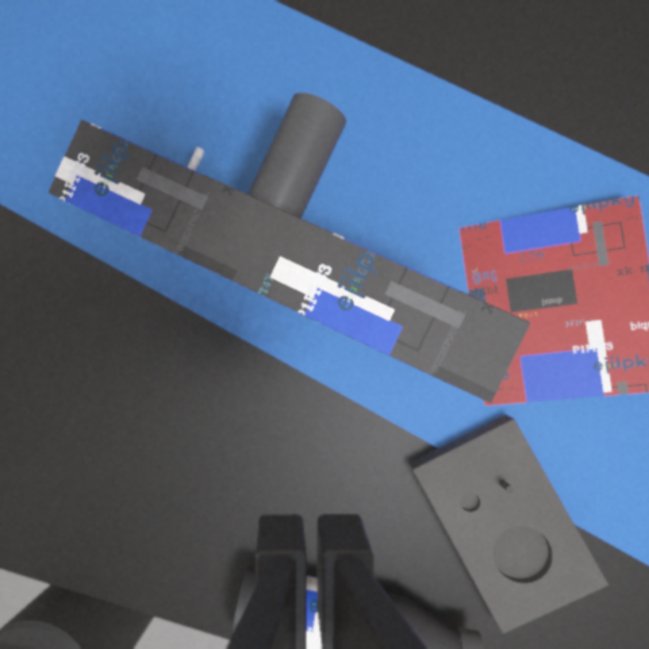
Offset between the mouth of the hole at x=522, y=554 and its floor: 0.007 m
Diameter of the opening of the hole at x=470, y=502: 0.012 m
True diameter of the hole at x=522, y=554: 0.036 m
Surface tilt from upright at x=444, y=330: 90°
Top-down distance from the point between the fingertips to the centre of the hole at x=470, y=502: 0.104 m
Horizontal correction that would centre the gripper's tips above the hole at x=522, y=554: 0.147 m
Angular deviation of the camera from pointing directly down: 2°
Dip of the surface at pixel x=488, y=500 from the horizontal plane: 0°
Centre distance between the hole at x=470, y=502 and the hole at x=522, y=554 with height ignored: 0.044 m
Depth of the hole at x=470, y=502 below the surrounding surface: 0.006 m
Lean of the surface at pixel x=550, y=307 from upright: 80°
